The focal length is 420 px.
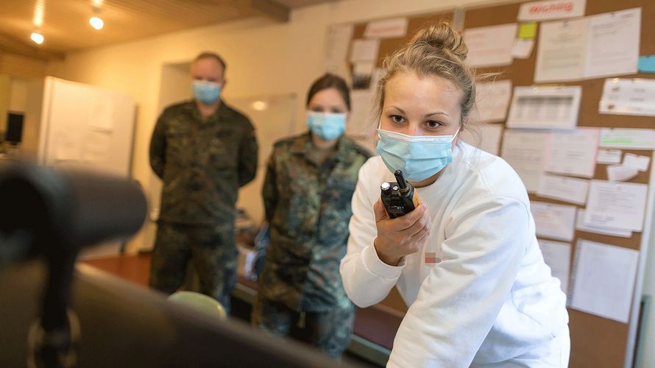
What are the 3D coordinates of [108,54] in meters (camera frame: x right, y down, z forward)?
(-0.90, -0.53, 1.71)

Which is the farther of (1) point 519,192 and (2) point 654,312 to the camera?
(2) point 654,312

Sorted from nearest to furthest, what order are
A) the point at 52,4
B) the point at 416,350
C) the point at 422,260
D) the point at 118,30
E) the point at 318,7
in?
the point at 416,350 → the point at 422,260 → the point at 52,4 → the point at 118,30 → the point at 318,7

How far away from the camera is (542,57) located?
2.19 m

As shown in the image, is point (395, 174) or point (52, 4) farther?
point (52, 4)

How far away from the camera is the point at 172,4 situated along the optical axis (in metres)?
3.12

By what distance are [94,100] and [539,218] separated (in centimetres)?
208

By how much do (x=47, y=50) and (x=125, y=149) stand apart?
63cm

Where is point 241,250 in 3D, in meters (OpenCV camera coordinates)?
(-0.62, 0.48, 2.99)

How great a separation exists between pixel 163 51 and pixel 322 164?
221 cm

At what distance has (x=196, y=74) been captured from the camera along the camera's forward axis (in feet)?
7.33

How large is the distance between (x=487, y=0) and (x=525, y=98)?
0.64 meters

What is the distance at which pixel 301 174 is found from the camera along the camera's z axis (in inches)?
71.4

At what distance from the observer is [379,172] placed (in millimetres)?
1033

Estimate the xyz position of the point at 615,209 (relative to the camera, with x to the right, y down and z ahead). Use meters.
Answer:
(1.32, 0.12, 1.90)

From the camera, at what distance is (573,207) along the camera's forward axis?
6.63 feet

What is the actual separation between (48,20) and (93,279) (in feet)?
3.93

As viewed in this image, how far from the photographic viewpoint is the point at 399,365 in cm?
69

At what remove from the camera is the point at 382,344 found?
2.11 meters

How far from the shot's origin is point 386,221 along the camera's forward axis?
0.81 m

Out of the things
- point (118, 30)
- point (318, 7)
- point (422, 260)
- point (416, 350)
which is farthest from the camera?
point (318, 7)

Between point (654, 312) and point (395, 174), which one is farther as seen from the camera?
point (654, 312)

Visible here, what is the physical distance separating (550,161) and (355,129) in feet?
4.14
